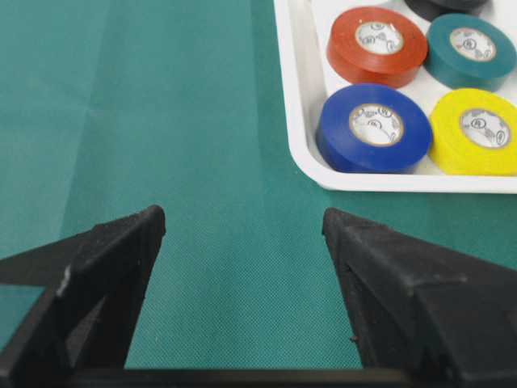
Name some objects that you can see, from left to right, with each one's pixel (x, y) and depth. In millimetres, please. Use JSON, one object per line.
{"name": "white plastic tray", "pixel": [304, 27], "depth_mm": 424}
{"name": "blue tape roll", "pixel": [365, 128], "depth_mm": 356}
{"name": "red tape roll", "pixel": [378, 45], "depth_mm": 398}
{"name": "blue tape roll", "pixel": [465, 51], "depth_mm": 403}
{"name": "yellow tape roll", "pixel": [475, 131], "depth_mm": 368}

